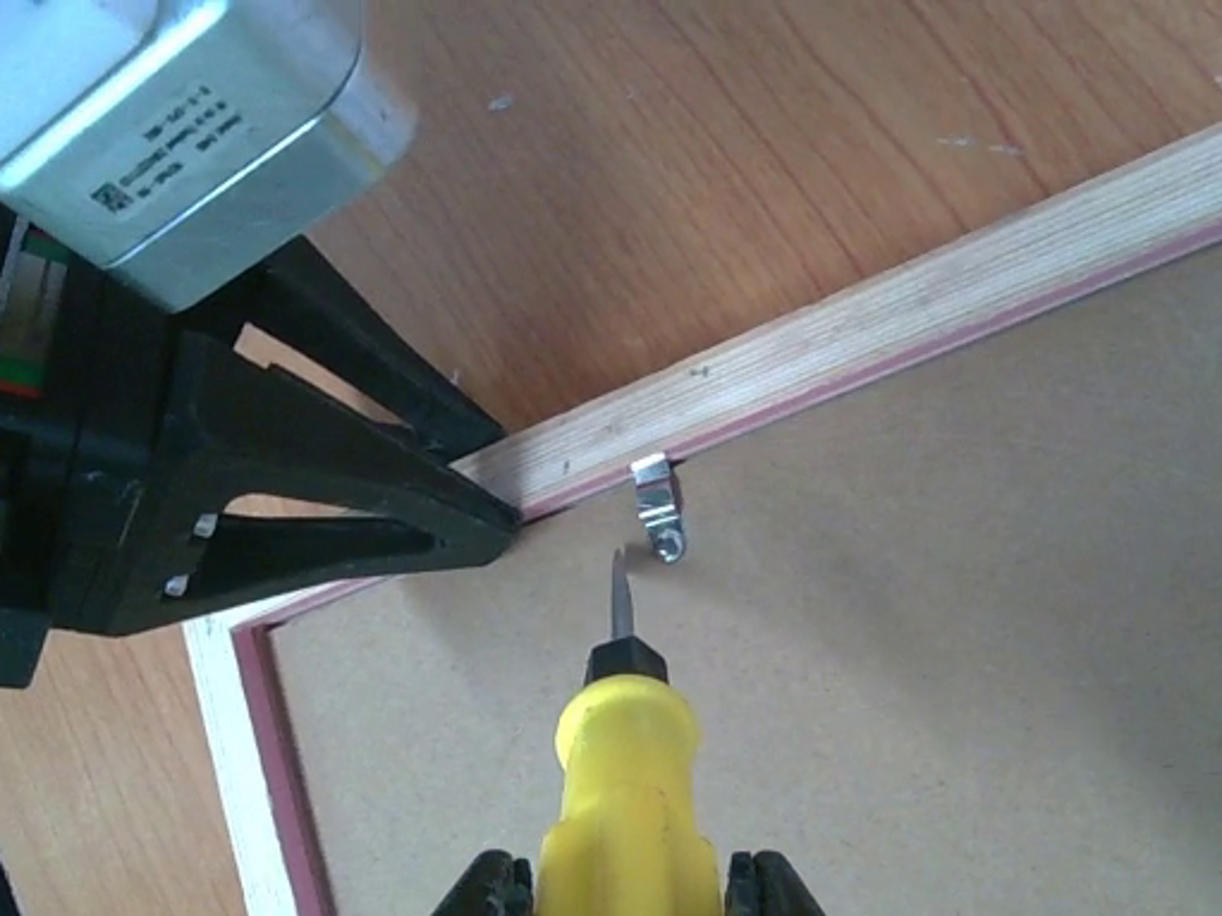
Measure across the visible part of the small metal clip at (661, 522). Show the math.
Real span: about 2.2 cm
Edges: (652, 456), (668, 563)
Span in pixels = sqrt((668 - 652)^2 + (563 - 456)^2) = 108 px
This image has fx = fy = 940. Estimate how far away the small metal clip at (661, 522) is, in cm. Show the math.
Distance from the camera = focal length * real span / span in pixels = 940 * 2.2 / 108 = 19.1 cm
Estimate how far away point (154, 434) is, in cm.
12.6
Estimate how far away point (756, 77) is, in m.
0.19
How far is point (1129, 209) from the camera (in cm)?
16.3
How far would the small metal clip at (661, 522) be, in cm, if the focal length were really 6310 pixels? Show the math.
Distance from the camera = focal length * real span / span in pixels = 6310 * 2.2 / 108 = 128.5 cm
